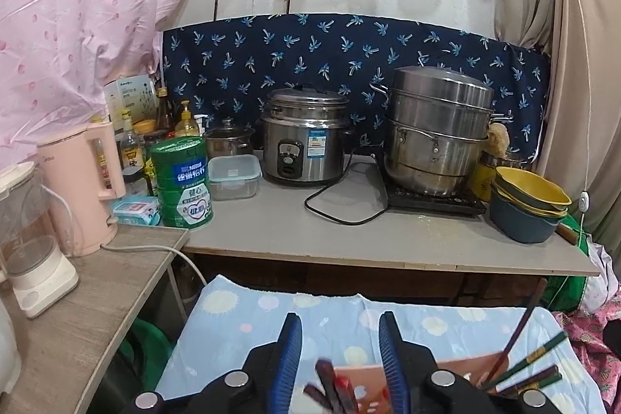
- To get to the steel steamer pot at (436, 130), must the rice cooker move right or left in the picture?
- Right.
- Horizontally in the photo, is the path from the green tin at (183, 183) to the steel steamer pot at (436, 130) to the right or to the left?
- Right.
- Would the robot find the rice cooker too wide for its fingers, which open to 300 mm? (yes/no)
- No.
